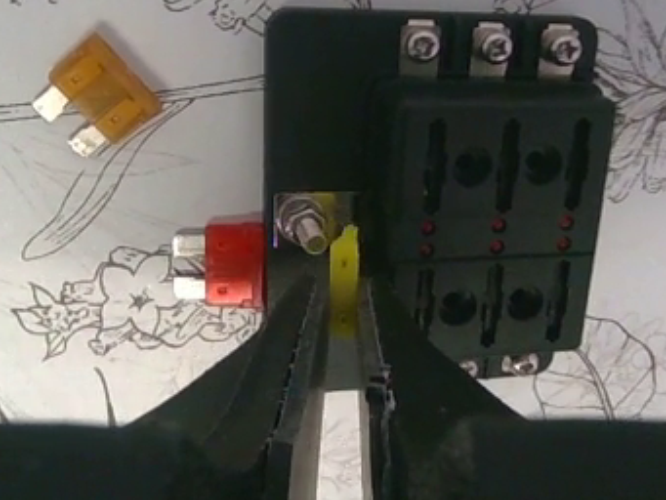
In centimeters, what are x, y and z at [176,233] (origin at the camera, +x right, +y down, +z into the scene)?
(-3.3, -0.4, 16.3)

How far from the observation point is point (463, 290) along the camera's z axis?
0.159m

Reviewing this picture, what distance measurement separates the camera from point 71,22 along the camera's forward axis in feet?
0.474

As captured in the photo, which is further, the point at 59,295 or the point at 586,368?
the point at 586,368

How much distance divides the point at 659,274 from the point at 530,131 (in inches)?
2.71

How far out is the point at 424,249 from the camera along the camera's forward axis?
156 millimetres

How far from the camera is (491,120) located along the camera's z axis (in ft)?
0.476

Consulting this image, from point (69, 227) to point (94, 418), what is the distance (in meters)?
0.046

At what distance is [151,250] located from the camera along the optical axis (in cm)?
16.4

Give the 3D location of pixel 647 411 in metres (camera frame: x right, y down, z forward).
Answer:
(0.085, 0.043, 0.208)

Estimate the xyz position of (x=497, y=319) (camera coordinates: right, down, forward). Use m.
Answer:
(0.035, 0.015, 0.163)

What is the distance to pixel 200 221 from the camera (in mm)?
164

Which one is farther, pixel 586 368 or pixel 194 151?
pixel 586 368

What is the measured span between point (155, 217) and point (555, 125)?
8.4 centimetres

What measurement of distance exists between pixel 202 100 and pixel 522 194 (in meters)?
0.067

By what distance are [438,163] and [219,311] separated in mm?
60

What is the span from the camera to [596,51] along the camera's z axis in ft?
0.530

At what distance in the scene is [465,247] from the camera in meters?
0.156

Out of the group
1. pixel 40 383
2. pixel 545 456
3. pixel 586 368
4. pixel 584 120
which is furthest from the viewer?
pixel 586 368

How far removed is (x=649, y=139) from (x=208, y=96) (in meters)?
0.102

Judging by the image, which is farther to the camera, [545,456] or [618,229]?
[618,229]

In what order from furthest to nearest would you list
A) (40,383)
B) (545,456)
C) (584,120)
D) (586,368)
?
1. (586,368)
2. (40,383)
3. (584,120)
4. (545,456)

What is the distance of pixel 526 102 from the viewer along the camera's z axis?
0.479 ft
